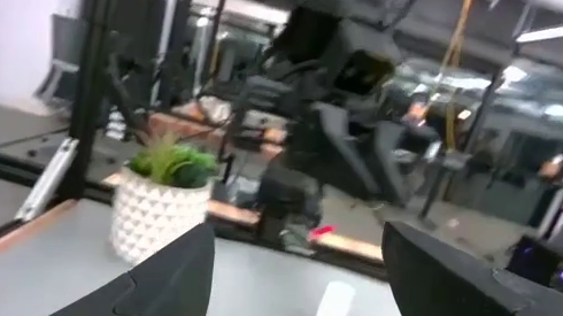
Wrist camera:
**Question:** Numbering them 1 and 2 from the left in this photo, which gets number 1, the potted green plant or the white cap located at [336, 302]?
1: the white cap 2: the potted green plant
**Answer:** 2

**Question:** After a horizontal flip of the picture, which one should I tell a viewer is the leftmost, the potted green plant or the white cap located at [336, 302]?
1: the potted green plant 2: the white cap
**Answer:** 2

